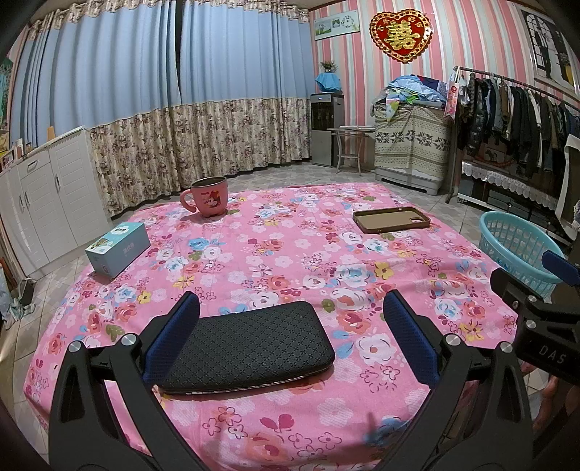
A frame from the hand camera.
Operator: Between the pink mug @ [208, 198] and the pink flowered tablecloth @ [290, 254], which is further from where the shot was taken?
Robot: The pink mug
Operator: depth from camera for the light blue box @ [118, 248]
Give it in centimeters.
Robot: 27.5 centimeters
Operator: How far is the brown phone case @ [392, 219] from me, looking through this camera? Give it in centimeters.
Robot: 39.2 centimeters
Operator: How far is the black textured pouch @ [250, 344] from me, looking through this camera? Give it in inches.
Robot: 6.5 inches
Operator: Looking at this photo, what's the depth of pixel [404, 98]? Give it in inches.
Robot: 64.9 inches
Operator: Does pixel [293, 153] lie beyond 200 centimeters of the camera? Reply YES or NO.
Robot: YES
